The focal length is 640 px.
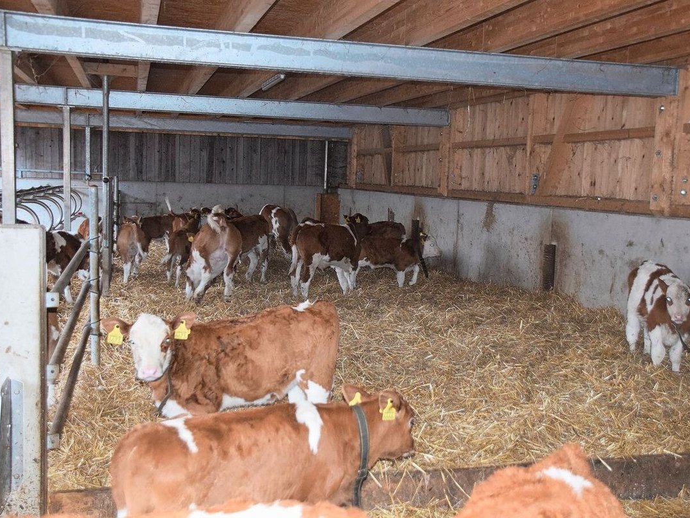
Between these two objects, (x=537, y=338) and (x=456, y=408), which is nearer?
(x=456, y=408)

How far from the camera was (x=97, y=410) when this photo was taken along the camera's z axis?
5.49m

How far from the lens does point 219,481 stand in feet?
10.9

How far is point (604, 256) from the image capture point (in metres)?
8.89

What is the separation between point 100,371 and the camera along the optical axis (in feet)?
21.2

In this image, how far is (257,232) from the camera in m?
12.4

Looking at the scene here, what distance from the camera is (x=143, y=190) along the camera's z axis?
71.2ft

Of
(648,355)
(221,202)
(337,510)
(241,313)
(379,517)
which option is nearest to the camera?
(337,510)

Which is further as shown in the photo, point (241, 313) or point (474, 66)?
point (241, 313)

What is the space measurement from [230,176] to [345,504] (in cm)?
1946

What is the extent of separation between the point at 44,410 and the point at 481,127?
1048 cm

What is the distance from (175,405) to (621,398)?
3.97 metres

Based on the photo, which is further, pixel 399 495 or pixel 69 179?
pixel 69 179

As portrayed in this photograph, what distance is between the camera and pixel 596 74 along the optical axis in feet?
20.9

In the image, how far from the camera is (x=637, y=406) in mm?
5632

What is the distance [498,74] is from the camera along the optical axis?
5.96m

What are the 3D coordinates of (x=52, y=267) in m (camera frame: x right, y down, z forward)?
(-4.43, 0.13, 9.84)

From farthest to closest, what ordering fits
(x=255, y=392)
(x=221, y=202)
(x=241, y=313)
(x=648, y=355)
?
1. (x=221, y=202)
2. (x=241, y=313)
3. (x=648, y=355)
4. (x=255, y=392)

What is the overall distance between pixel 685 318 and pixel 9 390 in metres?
6.12

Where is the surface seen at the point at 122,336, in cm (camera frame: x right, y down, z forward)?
(-160, 56, 466)

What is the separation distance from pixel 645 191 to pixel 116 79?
857 centimetres

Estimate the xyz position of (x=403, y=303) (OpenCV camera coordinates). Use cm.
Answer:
(92, 70, 1000)

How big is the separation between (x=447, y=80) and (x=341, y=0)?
46.5 inches
